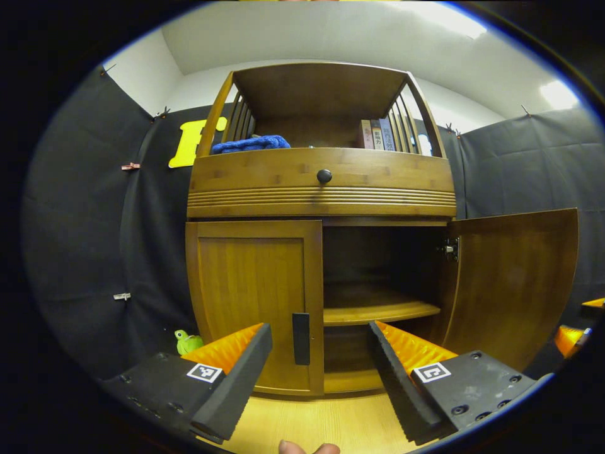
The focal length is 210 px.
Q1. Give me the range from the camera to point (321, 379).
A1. 34.2 centimetres

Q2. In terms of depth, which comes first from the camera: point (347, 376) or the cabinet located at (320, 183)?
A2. The cabinet located at (320, 183)

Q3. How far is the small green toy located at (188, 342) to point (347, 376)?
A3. 50.4 centimetres

